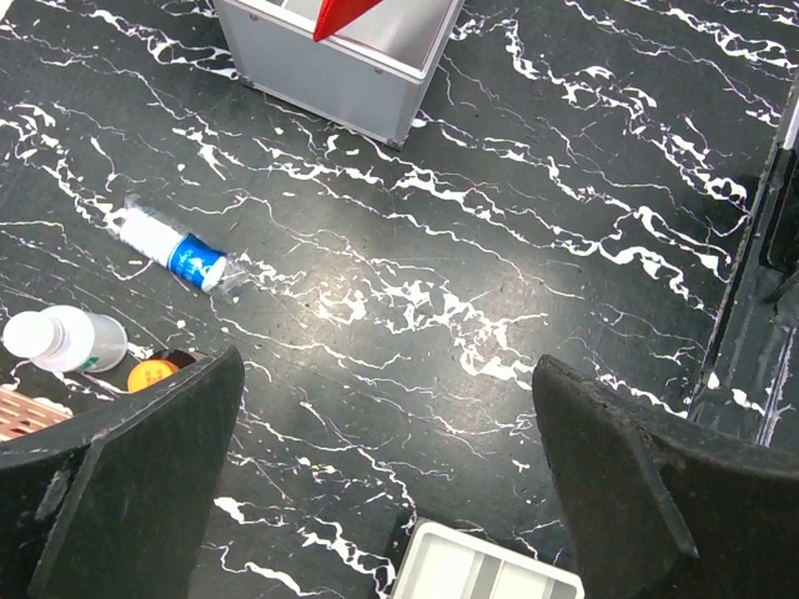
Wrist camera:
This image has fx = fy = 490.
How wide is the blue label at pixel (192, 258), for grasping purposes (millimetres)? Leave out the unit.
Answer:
31
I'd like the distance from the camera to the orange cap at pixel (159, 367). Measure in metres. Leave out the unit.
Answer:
0.308
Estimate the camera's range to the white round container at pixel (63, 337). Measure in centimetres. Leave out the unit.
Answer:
31.7
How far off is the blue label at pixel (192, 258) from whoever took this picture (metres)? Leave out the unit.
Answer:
0.386
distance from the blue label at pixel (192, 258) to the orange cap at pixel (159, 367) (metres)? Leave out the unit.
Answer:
0.109
